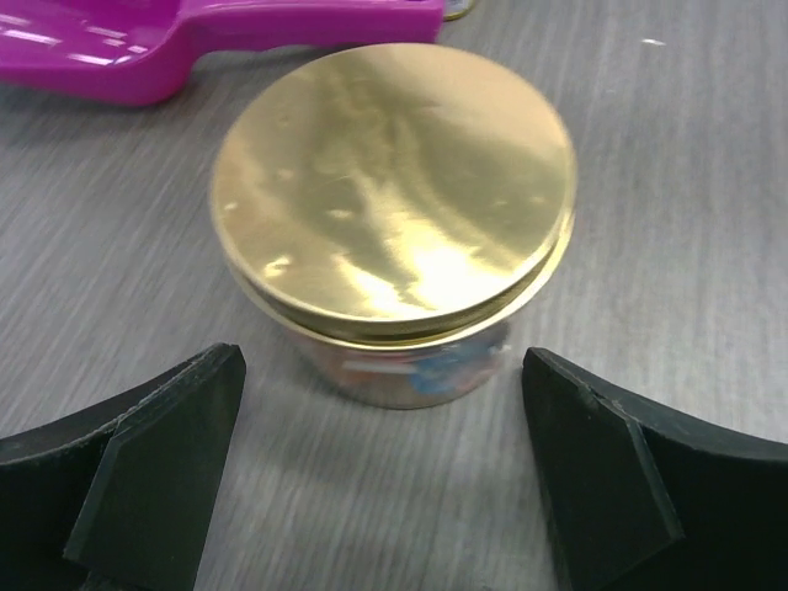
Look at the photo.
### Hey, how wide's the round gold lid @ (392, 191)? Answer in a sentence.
I'd estimate 7.9 centimeters.

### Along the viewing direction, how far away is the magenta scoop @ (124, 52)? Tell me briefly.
About 21.0 centimeters.

